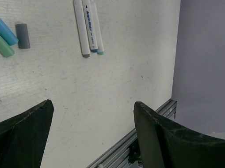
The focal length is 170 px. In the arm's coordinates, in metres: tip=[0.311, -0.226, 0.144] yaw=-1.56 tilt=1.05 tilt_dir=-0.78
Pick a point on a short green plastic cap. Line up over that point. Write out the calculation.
Short green plastic cap: pixel (0, 44)
Where the gripper would land: (19, 84)
Offset right in the picture ≈ -0.021 m
Offset up in the picture ≈ 0.051 m
Picture right, in the arm's axes = (cos(yaw), sin(yaw)) = (cos(-1.56), sin(-1.56)) = (0.011, -1.000)
Picture up, in the arm's axes = (-sin(yaw), cos(yaw)) = (1.000, 0.011)
Move = offset right * picture right + offset up * picture up = -0.021 * (0.011, -1.000) + 0.051 * (1.000, 0.011) = (0.051, 0.022) m
Goal = tip + move = (0.311, -0.226) + (0.051, 0.022) = (0.362, -0.204) m
Length of the move = sqrt(0.051^2 + 0.022^2) = 0.056 m
Lined up to begin with (within 0.02 m)? 0.056 >= 0.02, so no
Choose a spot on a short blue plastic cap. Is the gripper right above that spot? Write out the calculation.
Short blue plastic cap: pixel (4, 25)
Where the gripper would land: (19, 84)
Offset right in the picture ≈ -0.016 m
Offset up in the picture ≈ 0.072 m
Picture right, in the arm's axes = (cos(yaw), sin(yaw)) = (cos(-1.56), sin(-1.56)) = (0.011, -1.000)
Picture up, in the arm's axes = (-sin(yaw), cos(yaw)) = (1.000, 0.011)
Move = offset right * picture right + offset up * picture up = -0.016 * (0.011, -1.000) + 0.072 * (1.000, 0.011) = (0.072, 0.017) m
Goal = tip + move = (0.311, -0.226) + (0.072, 0.017) = (0.383, -0.209) m
Length of the move = sqrt(0.072^2 + 0.017^2) = 0.074 m
Lined up (within 0.02 m)? 0.074 >= 0.02, so no
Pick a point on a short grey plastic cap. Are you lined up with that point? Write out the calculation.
Short grey plastic cap: pixel (22, 35)
Where the gripper would land: (19, 84)
Offset right in the picture ≈ 0.006 m
Offset up in the picture ≈ 0.062 m
Picture right, in the arm's axes = (cos(yaw), sin(yaw)) = (cos(-1.56), sin(-1.56)) = (0.011, -1.000)
Picture up, in the arm's axes = (-sin(yaw), cos(yaw)) = (1.000, 0.011)
Move = offset right * picture right + offset up * picture up = 0.006 * (0.011, -1.000) + 0.062 * (1.000, 0.011) = (0.062, -0.005) m
Goal = tip + move = (0.311, -0.226) + (0.062, -0.005) = (0.373, -0.231) m
Length of the move = sqrt(0.062^2 + (-0.005)^2) = 0.062 m
Lined up (within 0.02 m)? 0.062 >= 0.02, so no
